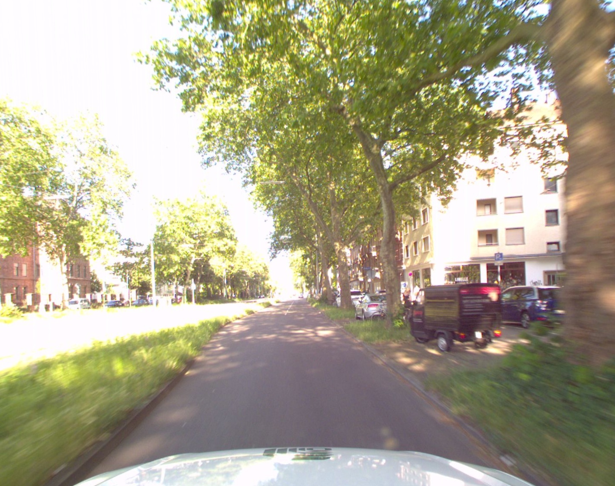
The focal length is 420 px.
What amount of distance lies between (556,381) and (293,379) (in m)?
4.02

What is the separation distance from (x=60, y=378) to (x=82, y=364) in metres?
0.76

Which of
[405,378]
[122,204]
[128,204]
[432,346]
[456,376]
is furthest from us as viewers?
[122,204]

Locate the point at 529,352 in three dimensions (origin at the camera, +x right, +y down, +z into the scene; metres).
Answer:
(2.76, 1.36, 5.22)

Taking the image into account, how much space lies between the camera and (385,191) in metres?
13.6

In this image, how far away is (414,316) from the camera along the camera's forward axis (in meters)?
11.0

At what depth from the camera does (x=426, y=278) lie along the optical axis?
151ft

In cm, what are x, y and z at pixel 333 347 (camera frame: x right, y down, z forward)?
(70, 284, 1130)

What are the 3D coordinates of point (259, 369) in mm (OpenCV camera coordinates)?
(-957, 2485, 8082)

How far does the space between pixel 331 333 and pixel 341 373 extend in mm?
7957

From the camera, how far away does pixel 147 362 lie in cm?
681

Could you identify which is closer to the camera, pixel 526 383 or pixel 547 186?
pixel 526 383

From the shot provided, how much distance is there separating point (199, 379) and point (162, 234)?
195 feet

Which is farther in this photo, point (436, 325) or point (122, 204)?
point (122, 204)

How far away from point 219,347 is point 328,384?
19.4 ft

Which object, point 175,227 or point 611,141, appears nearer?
point 611,141

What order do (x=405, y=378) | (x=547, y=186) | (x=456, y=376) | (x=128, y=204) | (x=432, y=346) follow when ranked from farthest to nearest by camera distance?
1. (x=128, y=204)
2. (x=547, y=186)
3. (x=432, y=346)
4. (x=405, y=378)
5. (x=456, y=376)

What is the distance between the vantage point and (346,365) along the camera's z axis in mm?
8369

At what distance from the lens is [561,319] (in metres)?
4.70

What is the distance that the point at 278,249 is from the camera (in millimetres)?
61557

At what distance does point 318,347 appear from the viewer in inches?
447

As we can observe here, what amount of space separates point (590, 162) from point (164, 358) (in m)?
6.81

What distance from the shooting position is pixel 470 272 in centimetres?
4920
